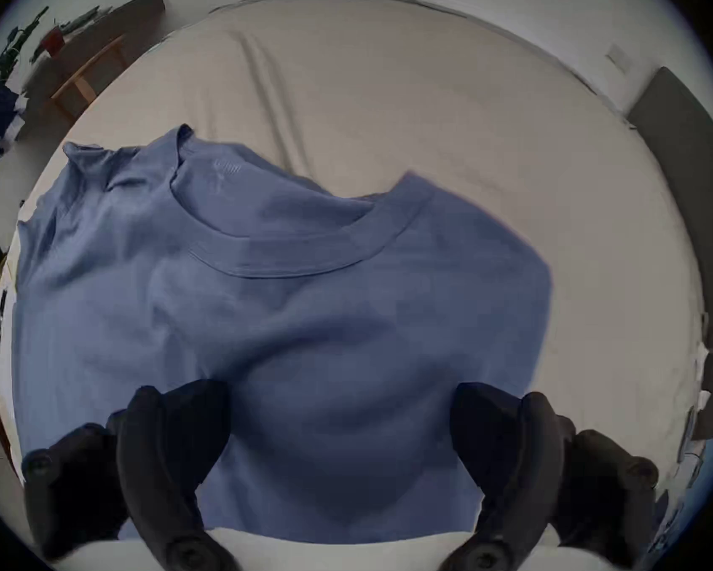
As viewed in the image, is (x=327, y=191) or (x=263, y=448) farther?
(x=327, y=191)

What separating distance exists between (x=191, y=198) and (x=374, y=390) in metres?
0.14

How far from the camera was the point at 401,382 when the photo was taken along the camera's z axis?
96mm

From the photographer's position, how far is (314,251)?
10.8 cm

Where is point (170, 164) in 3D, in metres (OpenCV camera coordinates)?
(-0.132, -0.085, 0.121)

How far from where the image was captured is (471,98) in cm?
17.8

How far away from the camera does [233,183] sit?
0.12 m

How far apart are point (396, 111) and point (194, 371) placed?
21.9 centimetres

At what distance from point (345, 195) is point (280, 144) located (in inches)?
2.49

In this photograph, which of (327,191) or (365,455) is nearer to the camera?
(365,455)

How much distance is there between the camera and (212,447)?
0.07 m

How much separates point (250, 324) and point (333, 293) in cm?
3.9

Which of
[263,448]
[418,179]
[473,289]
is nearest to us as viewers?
[263,448]

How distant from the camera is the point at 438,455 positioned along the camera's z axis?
0.09 metres

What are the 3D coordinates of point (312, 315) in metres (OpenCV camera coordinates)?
(-0.018, 0.012, 0.098)

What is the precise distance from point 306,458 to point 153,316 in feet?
0.35

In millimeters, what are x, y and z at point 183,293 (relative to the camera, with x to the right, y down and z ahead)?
(-87, 5, 100)

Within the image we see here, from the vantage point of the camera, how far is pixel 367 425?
90 mm

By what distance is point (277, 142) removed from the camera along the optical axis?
0.14 meters

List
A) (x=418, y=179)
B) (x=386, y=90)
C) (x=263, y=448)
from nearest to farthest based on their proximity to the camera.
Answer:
(x=263, y=448), (x=418, y=179), (x=386, y=90)

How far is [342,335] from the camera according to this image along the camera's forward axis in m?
0.10

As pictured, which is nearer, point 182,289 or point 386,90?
point 182,289
